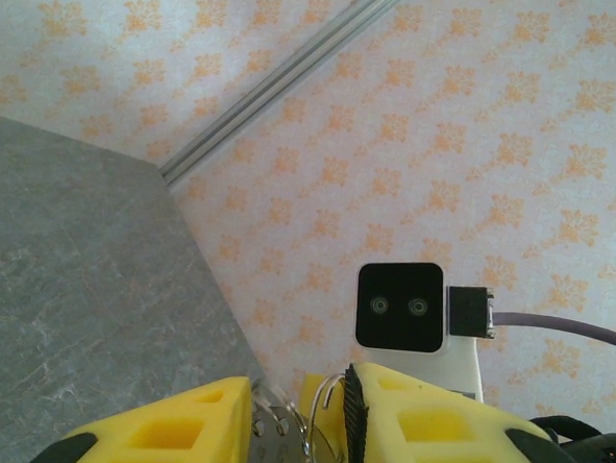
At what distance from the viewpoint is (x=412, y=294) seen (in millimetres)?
192

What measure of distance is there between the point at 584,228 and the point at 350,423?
62.9cm

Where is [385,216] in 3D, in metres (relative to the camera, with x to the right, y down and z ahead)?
(0.128, -0.025, 0.688)

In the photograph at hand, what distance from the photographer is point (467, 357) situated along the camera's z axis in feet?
0.613

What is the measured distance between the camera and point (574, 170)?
0.597 meters

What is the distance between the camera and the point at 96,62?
53.3cm

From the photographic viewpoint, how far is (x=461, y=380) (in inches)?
7.27

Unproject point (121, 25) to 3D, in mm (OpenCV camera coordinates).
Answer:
(-237, -261, 509)

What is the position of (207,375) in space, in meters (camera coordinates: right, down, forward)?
(-0.140, 0.202, 0.567)

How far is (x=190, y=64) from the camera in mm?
625

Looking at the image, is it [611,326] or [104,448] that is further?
[611,326]

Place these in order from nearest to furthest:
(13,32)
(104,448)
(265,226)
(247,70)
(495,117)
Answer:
(104,448)
(13,32)
(495,117)
(247,70)
(265,226)

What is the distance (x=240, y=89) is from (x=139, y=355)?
487 mm

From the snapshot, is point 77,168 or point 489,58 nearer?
point 77,168

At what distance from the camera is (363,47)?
2.361ft

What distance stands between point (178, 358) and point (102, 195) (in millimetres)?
268

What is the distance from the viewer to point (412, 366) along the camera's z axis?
18.9 cm

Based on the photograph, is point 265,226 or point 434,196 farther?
point 265,226

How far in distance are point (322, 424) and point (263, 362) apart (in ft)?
2.197

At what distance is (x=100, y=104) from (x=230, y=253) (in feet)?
1.109

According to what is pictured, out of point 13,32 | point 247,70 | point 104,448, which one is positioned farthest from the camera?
point 247,70

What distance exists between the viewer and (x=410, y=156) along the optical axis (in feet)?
2.233

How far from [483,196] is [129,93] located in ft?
1.844
